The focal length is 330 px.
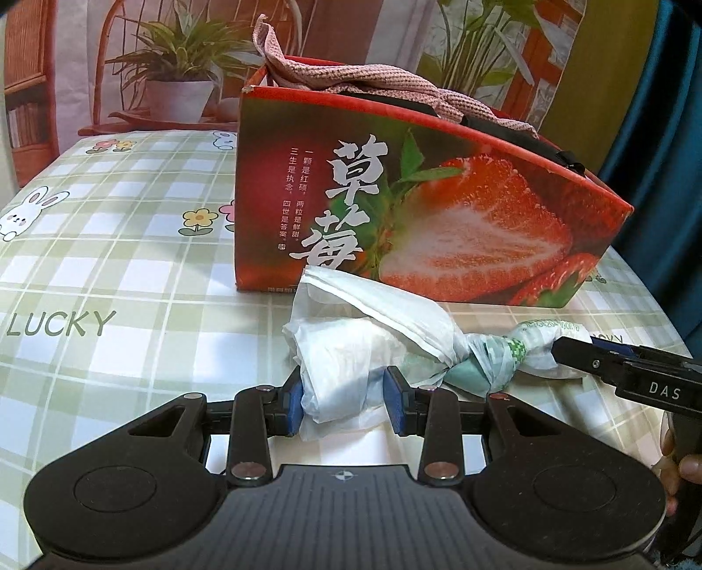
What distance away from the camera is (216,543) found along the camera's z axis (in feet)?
0.125

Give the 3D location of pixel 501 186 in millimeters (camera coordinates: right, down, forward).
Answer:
(94, -66, 173)

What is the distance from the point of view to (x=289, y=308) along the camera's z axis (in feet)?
0.691

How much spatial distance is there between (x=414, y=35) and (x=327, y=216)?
50.3 cm

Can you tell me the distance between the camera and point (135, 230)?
230 millimetres

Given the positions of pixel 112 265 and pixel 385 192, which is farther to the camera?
pixel 112 265

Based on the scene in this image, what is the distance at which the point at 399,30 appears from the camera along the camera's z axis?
0.424 meters

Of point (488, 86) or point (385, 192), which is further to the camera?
point (488, 86)

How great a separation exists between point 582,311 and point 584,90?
59.0 cm

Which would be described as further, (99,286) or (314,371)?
(99,286)

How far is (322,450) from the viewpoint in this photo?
0.148 m

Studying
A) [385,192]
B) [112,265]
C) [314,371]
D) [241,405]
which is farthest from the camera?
[112,265]

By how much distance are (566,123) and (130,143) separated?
85.3cm

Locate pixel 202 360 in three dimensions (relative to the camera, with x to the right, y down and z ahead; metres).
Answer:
(-0.080, 0.036, 0.169)

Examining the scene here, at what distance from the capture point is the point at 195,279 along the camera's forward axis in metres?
0.209

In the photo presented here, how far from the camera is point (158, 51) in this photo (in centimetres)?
39.8

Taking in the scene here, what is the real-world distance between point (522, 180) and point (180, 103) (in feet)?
1.964

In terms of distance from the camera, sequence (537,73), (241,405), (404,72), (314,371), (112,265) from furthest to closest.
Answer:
(537,73)
(404,72)
(112,265)
(314,371)
(241,405)

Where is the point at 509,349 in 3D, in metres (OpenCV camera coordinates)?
(0.098, 0.032, 0.176)

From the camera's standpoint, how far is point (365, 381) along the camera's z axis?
14.4 cm

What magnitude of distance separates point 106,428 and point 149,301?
90mm

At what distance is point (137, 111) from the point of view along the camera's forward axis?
18.77 inches

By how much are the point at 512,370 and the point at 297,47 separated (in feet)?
1.884
